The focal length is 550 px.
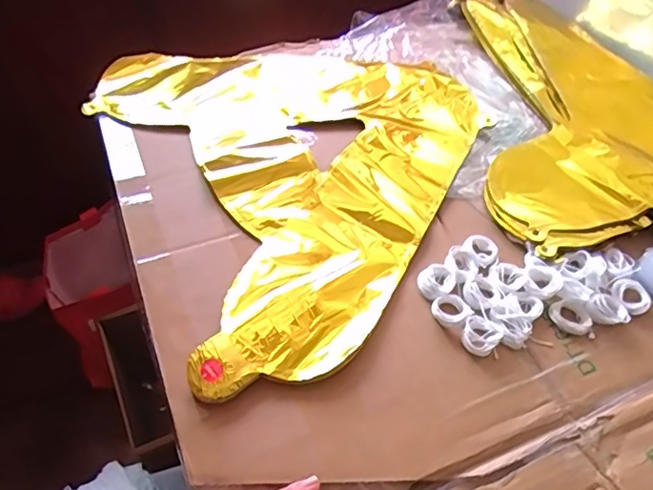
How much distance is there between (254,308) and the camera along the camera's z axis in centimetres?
40.5

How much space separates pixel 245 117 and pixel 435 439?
341 millimetres

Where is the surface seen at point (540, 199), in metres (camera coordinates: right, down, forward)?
(0.191, -0.040, 0.491)

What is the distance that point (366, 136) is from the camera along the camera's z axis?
526mm

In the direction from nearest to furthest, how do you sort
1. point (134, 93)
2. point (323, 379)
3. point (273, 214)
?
point (323, 379), point (273, 214), point (134, 93)

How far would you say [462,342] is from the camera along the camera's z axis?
403 mm

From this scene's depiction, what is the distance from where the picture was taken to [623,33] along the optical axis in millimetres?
751

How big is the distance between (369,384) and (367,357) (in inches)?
0.77

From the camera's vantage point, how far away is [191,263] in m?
0.441

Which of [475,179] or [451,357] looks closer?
[451,357]

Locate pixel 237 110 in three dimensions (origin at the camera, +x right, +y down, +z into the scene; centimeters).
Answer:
(-8.7, -13.2, 54.1)

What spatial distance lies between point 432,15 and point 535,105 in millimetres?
194

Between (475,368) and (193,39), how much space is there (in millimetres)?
921

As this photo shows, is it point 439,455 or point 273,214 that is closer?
point 439,455

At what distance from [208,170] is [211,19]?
2.252 feet

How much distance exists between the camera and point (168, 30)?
1.035 m

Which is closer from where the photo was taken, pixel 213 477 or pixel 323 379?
pixel 213 477

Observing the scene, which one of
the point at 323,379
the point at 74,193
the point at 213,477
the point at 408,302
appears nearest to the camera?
the point at 213,477

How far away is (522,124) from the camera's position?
56.7cm

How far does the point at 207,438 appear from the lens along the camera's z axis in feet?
1.166

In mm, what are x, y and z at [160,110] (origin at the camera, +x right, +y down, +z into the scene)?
(-162, -132, 539)

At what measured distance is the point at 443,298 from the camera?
16.52 inches

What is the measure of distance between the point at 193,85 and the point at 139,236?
20.2 cm
